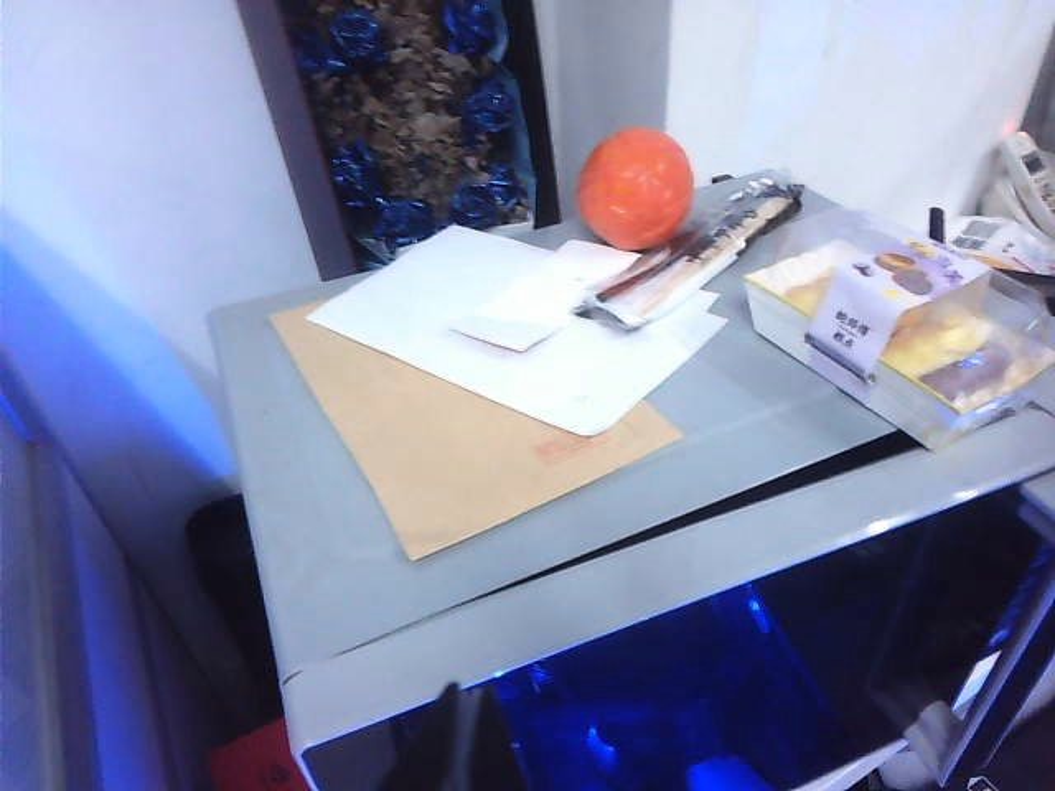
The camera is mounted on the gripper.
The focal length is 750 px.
Q: Quick check: the orange ball wider than 10 centimetres? (Y/N)
A: N.
Q: I need the actual distance from the brown paper envelope located at (455, 462) to the orange ball located at (635, 180), not the on-screen one. Roughly is fine.
A: Approximately 22 centimetres.
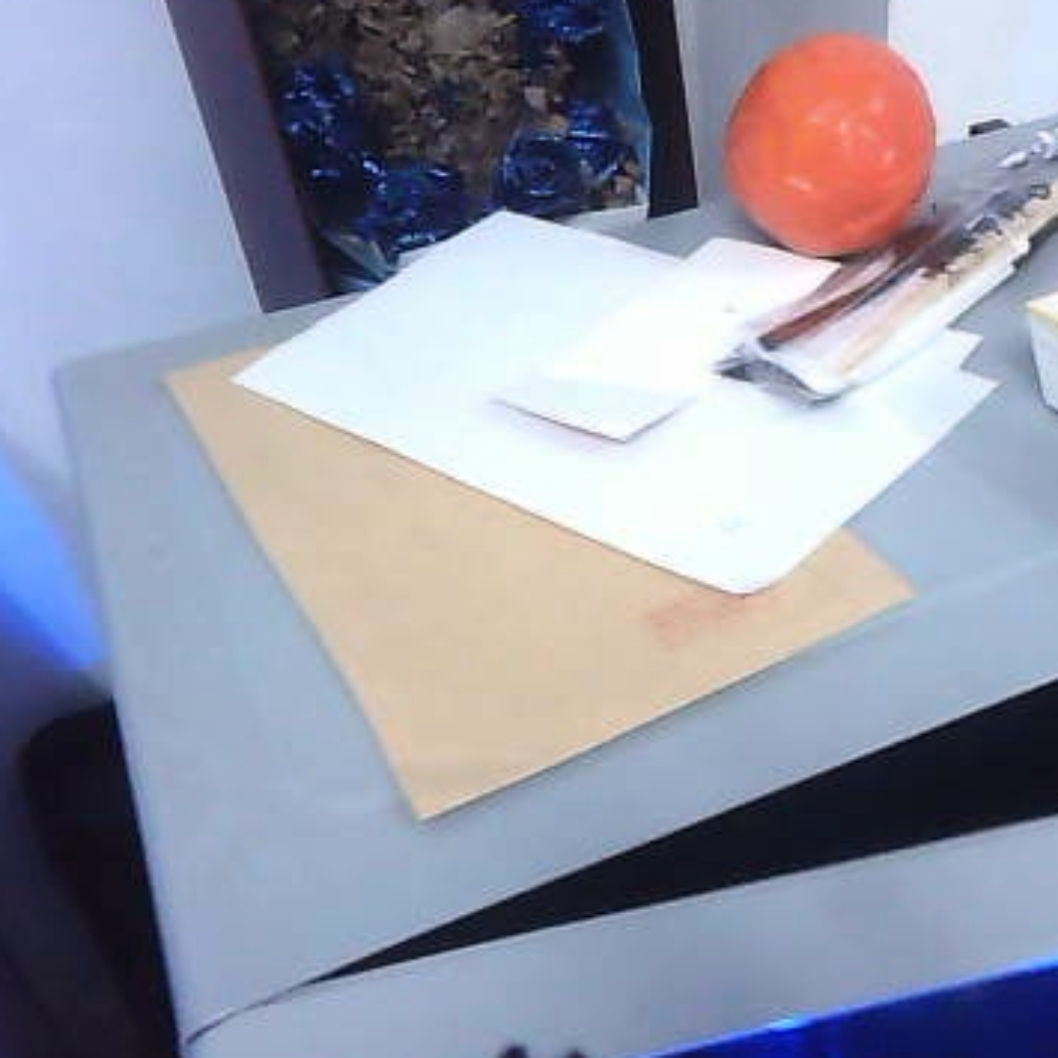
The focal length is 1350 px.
Q: I need the actual distance from the orange ball located at (832, 126) to the brown paper envelope located at (502, 645), not the on-screen one. Roughly is fine.
A: Approximately 23 centimetres.
